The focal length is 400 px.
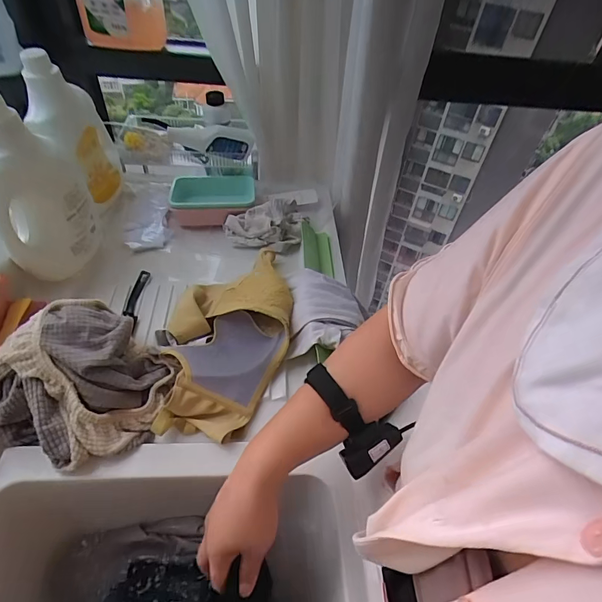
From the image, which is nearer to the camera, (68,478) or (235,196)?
(68,478)

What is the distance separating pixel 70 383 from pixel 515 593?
50.5cm

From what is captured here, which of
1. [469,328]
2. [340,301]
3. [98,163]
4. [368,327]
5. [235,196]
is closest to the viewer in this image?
[469,328]

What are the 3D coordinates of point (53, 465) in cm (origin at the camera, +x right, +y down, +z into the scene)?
(-30.4, 20.2, 48.7)

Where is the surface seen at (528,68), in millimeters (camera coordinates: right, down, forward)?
(571, -582, 994)

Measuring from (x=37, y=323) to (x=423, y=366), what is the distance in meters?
0.50

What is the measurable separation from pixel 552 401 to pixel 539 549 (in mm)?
64

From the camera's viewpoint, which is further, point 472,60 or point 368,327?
point 472,60

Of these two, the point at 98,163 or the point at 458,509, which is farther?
the point at 98,163

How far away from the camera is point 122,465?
1.656 ft

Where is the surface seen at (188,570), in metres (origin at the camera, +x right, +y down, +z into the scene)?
(-0.157, 0.377, 0.554)

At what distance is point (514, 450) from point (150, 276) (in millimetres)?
664

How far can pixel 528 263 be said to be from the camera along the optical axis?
247 mm

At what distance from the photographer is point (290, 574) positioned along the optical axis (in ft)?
1.77

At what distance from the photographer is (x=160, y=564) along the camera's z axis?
558mm

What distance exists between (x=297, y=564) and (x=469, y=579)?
392 mm

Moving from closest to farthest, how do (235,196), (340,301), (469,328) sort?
(469,328) → (340,301) → (235,196)

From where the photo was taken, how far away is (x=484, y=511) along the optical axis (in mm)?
205

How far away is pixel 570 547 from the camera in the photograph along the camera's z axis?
0.539 ft

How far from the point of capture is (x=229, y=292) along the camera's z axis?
68.0 centimetres

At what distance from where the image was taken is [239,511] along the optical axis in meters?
0.41

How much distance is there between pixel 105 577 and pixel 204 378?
0.31 metres

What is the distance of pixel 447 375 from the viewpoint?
0.963ft
